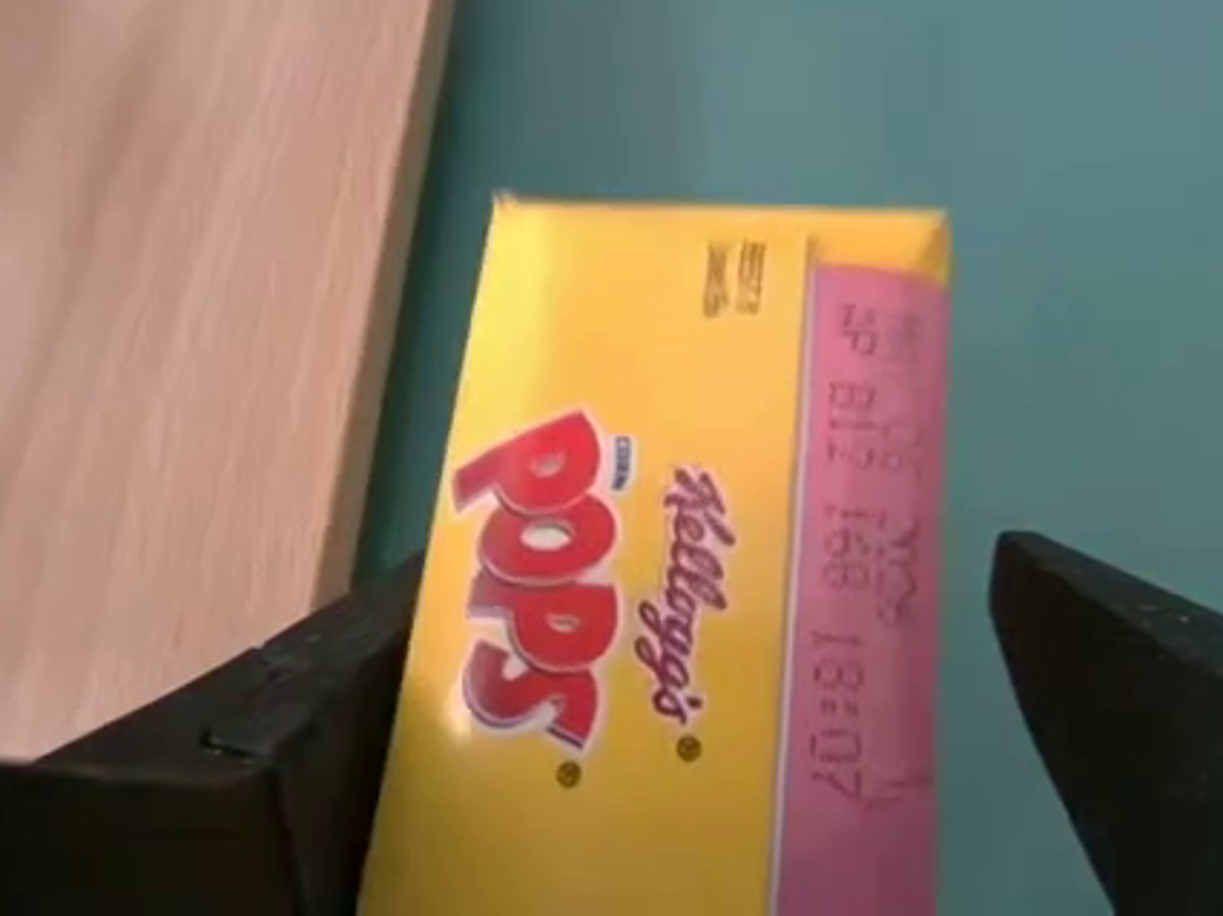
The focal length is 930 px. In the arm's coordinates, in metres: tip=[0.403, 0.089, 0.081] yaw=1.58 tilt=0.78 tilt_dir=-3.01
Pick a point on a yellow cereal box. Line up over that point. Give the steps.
Yellow cereal box: at (655, 458)
Spot straight below the gripper: (748, 570)
Gap right in the picture ≈ -0.005 m
Gap up in the picture ≈ -0.001 m
Picture right, in the arm's axes = (cos(yaw), sin(yaw)) = (cos(1.58), sin(1.58)) = (-0.009, 1.000)
Picture up, in the arm's axes = (-sin(yaw), cos(yaw)) = (-1.000, -0.009)
Move = gap right * picture right + gap up * picture up = -0.005 * (-0.009, 1.000) + (-0.001) * (-1.000, -0.009) = (0.001, -0.005) m
New position = tip + move = (0.403, 0.089) + (0.001, -0.005) = (0.404, 0.084) m
Distance to move = sqrt(0.001^2 + (-0.005)^2) = 0.005 m
Lined up before moving (within 0.02 m)? 0.005 < 0.02, so yes
